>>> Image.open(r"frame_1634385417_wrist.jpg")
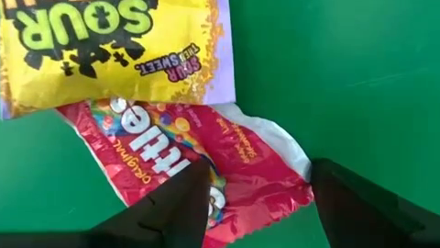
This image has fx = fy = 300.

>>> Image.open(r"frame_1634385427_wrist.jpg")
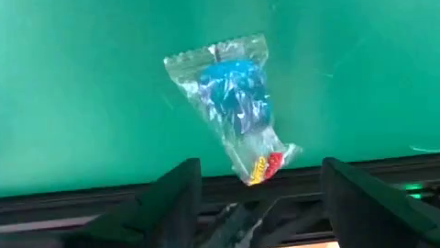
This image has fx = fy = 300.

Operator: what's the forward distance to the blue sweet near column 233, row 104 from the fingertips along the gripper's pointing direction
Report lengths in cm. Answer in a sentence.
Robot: Along where the gripper points, the separation between its tips and the blue sweet near column 233, row 104 is 2.5 centimetres.
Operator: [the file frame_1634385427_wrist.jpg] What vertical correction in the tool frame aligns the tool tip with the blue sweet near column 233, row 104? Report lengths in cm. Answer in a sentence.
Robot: The gripper's vertical error to the blue sweet near column 233, row 104, expressed in its own frame, is 1.7 centimetres up.
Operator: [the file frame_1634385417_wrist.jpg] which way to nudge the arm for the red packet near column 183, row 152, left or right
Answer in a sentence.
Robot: Relative to my fingers, the red packet near column 183, row 152 is on my left.
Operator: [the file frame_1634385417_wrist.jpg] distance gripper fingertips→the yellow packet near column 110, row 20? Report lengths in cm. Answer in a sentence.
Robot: The Euclidean distance from the gripper fingertips to the yellow packet near column 110, row 20 is 7.0 centimetres.
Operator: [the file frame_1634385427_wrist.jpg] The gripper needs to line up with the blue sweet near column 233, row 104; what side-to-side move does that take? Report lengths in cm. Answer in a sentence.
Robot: The left/right gap between the gripper fingers and the blue sweet near column 233, row 104 measures 1.2 centimetres to the left.
